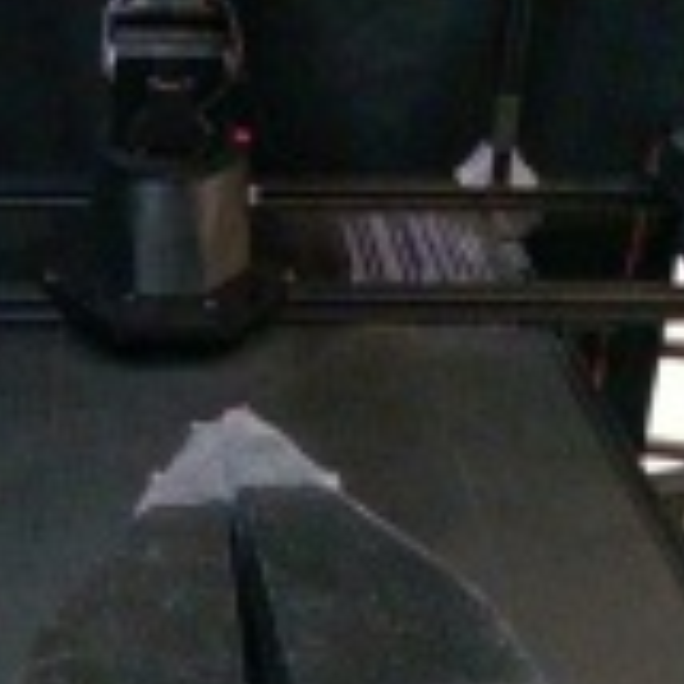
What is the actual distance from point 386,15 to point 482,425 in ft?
1.131

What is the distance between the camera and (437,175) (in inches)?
40.34

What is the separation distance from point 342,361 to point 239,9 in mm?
295

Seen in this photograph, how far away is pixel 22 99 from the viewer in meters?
0.936

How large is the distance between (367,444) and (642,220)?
481 mm

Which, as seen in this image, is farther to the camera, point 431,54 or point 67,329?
point 431,54

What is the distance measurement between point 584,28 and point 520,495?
437 millimetres

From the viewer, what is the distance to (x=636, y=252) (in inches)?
43.32

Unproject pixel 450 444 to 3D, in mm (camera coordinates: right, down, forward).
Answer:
(76, 55, 739)

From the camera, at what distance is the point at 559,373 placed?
823 mm

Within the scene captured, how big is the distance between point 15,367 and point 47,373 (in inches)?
1.00

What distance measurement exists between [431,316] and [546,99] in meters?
0.261

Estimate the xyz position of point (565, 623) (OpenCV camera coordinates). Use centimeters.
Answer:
(13.1, 12.5, 62.3)

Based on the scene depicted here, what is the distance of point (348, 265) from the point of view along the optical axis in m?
0.923

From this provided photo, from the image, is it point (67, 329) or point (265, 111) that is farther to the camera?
point (265, 111)

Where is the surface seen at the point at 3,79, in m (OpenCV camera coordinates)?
(-0.325, -0.189, 0.925)

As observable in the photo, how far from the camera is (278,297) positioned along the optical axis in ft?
2.682

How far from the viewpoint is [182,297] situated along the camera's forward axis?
783 mm

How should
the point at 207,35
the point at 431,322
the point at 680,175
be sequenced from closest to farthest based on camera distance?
the point at 207,35 < the point at 431,322 < the point at 680,175

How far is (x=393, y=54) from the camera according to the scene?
0.972 m

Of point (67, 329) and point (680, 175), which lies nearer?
point (67, 329)

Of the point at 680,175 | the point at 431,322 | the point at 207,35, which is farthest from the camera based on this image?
the point at 680,175

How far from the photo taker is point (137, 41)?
73.7 centimetres
